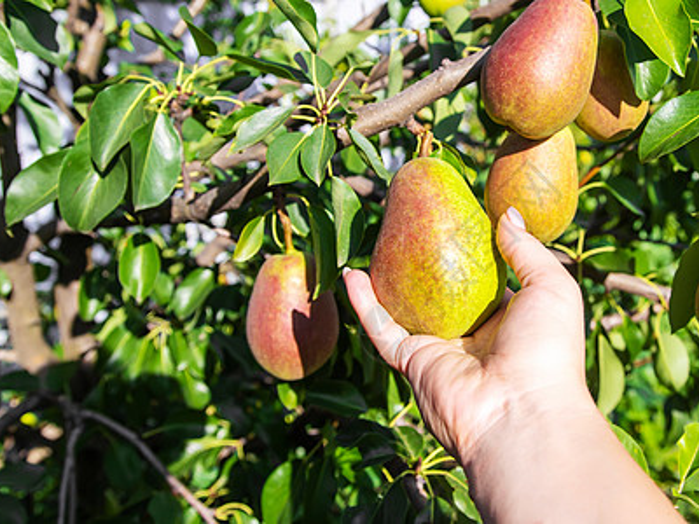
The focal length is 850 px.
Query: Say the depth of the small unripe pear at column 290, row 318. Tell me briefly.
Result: Estimated at 21 in.
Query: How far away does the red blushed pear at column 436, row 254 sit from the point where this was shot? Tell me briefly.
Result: 17 in.
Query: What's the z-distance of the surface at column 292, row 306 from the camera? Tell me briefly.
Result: Close to 21 in.
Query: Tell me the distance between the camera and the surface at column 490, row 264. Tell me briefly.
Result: 18 in or so.
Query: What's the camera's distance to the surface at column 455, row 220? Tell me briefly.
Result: Looks like 17 in.
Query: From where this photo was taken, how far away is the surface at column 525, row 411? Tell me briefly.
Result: That's 17 in.
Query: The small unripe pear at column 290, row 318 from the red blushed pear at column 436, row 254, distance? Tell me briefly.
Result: I get 6 in.
